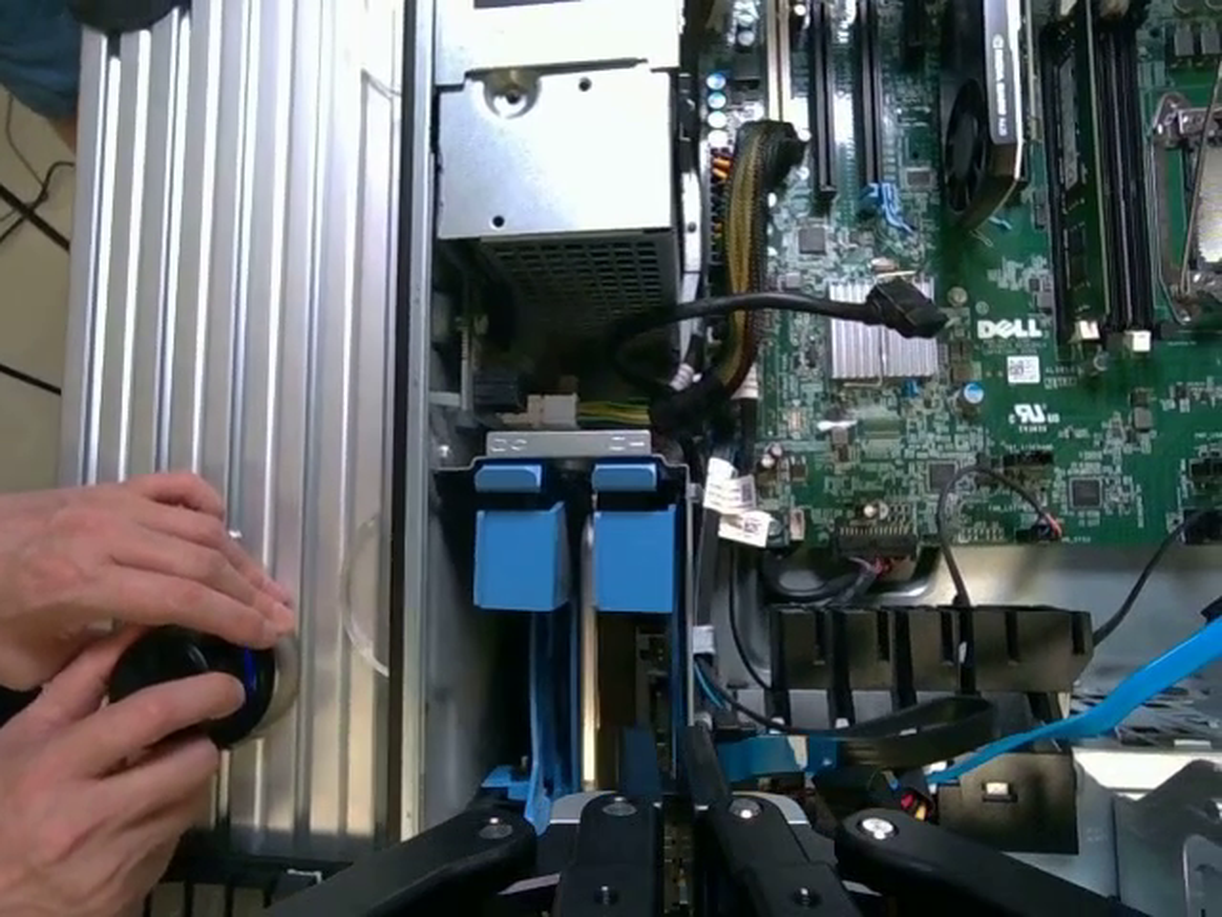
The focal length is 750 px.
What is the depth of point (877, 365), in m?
0.321
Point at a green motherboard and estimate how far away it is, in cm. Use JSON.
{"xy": [957, 421], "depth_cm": 32.5}
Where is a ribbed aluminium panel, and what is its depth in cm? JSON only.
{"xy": [228, 289], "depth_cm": 39.5}
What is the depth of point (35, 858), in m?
0.268
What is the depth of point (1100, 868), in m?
0.230
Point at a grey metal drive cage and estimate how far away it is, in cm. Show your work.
Pixel: (575, 444)
Opposite edges: (485, 445), (649, 443)
Size in the image = sqrt((649 - 485)^2 + (445 - 443)^2) = 164 px
Actual size ≈ 4.4 cm
Distance = focal length * actual size / size in the image = 750 * 4.4 / 164 = 20.1 cm
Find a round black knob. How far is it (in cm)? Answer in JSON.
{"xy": [231, 663], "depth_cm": 33.2}
